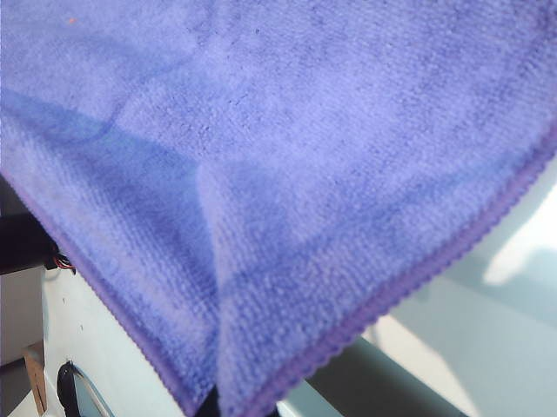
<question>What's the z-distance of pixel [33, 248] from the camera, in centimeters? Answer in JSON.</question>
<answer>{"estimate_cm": 40.1}</answer>
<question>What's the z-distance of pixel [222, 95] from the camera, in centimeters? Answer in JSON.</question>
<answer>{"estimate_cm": 16.2}</answer>
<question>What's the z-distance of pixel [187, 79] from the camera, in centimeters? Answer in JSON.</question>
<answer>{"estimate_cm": 17.3}</answer>
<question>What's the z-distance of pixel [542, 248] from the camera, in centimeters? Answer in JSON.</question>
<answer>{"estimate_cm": 11.0}</answer>
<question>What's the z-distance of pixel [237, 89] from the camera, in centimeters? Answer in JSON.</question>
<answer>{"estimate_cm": 15.8}</answer>
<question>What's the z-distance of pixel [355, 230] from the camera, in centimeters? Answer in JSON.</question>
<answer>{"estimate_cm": 10.8}</answer>
